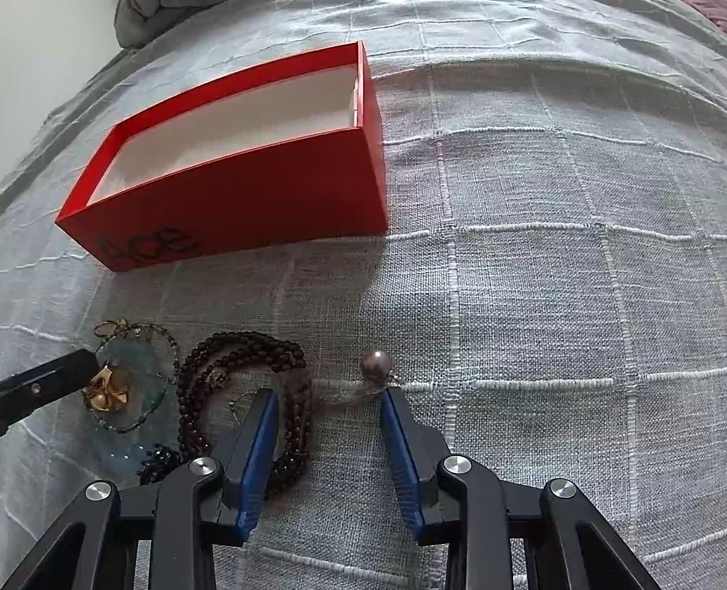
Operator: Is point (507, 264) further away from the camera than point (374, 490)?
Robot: yes
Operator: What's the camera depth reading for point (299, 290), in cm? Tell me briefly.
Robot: Roughly 15.4 cm.
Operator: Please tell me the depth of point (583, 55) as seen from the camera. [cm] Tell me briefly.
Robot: 18.6 cm.
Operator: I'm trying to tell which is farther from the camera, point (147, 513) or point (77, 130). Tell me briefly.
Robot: Point (77, 130) lies farther out.
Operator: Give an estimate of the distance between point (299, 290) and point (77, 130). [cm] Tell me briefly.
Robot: roughly 54.0 cm
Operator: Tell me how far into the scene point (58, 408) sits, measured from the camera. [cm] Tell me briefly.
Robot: Around 15.1 cm.
